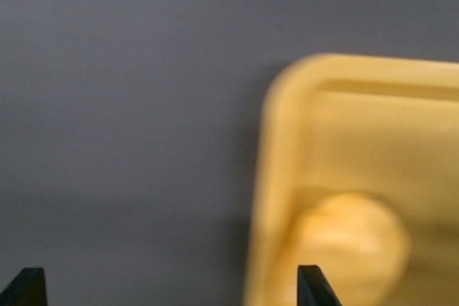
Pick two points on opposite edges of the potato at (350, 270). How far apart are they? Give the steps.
Physical span ≈ 7.3 cm
Endpoints: (286, 244), (392, 287)
Span in pixels = √((392 − 286)² + (287 − 244)²) = 114 px
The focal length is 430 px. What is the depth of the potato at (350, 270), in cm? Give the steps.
Depth = focal length × physical span ÷ span in pixels = 430 × 7.3 ÷ 114 = 27.5 cm
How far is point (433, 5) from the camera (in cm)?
26.0
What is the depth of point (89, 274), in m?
0.31
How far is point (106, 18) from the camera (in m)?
0.28
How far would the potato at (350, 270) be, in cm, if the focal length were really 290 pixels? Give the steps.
Depth = focal length × physical span ÷ span in pixels = 290 × 7.3 ÷ 114 = 18.6 cm
